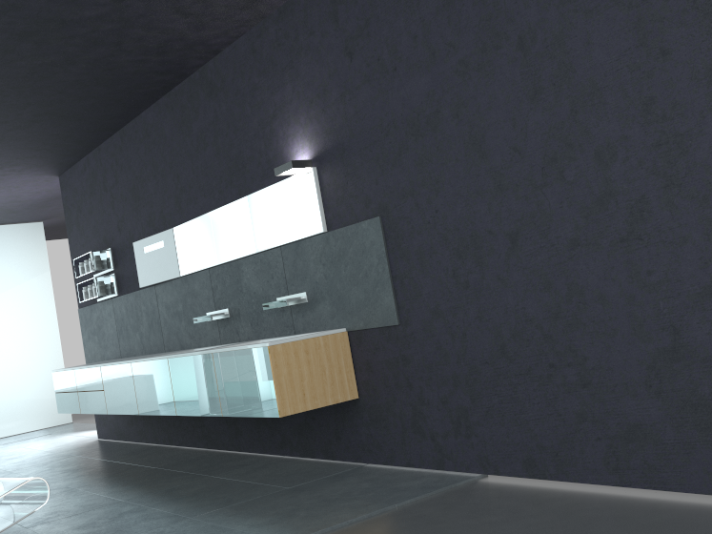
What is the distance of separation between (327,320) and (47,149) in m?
5.29

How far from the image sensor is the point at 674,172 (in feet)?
14.1

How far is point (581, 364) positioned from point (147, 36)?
4.51 meters

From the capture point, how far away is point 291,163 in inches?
264

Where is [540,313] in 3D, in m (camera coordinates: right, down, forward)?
(1.10, 0.27, 5.09)

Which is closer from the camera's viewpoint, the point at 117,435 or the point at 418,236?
the point at 418,236

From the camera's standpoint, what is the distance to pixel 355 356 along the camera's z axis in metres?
6.65

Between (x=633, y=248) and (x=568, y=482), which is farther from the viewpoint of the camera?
(x=568, y=482)

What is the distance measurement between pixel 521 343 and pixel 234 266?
3.55 meters

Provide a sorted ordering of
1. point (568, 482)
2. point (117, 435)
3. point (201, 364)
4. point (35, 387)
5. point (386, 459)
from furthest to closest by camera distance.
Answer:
point (35, 387)
point (117, 435)
point (201, 364)
point (386, 459)
point (568, 482)

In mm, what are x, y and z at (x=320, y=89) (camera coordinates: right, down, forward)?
(-278, -1399, 6621)

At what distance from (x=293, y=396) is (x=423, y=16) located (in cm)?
287

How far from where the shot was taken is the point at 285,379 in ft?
20.6

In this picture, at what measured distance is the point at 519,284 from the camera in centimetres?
520

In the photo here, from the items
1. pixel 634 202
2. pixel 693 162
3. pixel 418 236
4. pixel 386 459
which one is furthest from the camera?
pixel 386 459

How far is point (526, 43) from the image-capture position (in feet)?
16.2

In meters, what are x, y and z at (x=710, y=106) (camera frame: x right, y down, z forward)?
(1.69, -0.77, 4.11)

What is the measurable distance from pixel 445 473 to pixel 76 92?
5.17 metres

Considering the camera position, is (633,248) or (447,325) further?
(447,325)

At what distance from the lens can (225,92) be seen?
7.83 metres

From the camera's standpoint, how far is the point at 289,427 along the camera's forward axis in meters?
7.58

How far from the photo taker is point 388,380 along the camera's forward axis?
20.8 feet

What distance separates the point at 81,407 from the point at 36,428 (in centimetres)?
578
